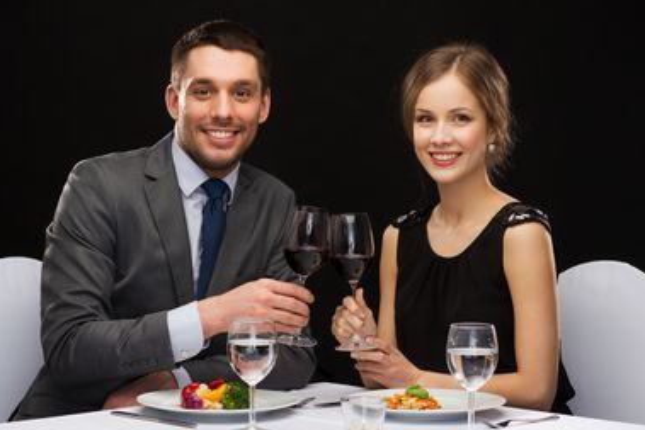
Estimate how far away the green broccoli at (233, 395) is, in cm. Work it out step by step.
Opposite edges: (235, 380), (235, 409)
Actual span: about 5.1 cm
Apparent span = 409 - 380 = 29 px
Focal length: about 1290 px
Depth = focal length * actual span / apparent span = 1290 * 5.1 / 29 = 226.9 cm
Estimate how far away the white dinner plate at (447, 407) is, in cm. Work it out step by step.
Opposite edges: (365, 392), (505, 402)
Actual span: about 24.7 cm
Apparent span = sqrt((505 - 365)^2 + (402 - 392)^2) = 140 px
Depth = focal length * actual span / apparent span = 1290 * 24.7 / 140 = 227.6 cm
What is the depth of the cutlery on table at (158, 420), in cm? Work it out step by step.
Opposite edges: (112, 410), (196, 425)
Actual span: about 14.9 cm
Apparent span = sqrt((196 - 112)^2 + (425 - 410)^2) = 85 px
Depth = focal length * actual span / apparent span = 1290 * 14.9 / 85 = 226.1 cm
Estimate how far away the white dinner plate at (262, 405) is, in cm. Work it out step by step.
Opposite edges: (136, 399), (306, 399)
Actual span: about 30.8 cm
Apparent span = 306 - 136 = 170 px
Depth = focal length * actual span / apparent span = 1290 * 30.8 / 170 = 233.7 cm
